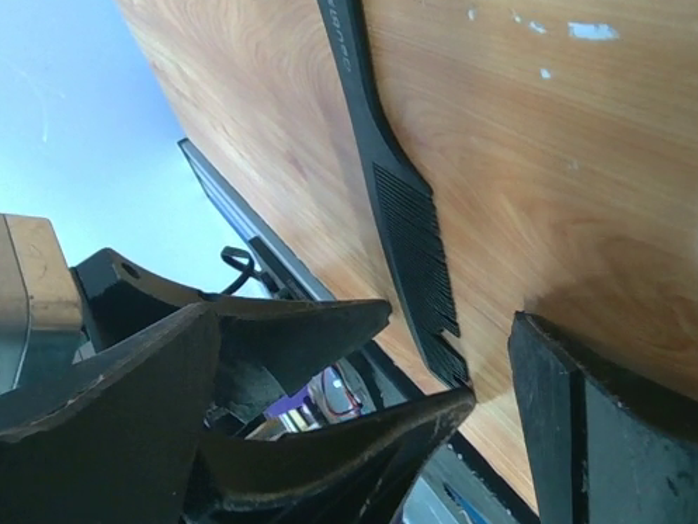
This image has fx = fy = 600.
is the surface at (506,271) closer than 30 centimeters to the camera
yep
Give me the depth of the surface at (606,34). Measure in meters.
It's roughly 0.078 meters from the lens.
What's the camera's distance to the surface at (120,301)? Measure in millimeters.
About 191 millimeters from the camera.
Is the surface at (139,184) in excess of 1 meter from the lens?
nope
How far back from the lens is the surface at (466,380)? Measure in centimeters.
The surface at (466,380) sits about 22.3 centimeters away.
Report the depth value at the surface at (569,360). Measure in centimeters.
I'd estimate 10.2 centimeters.
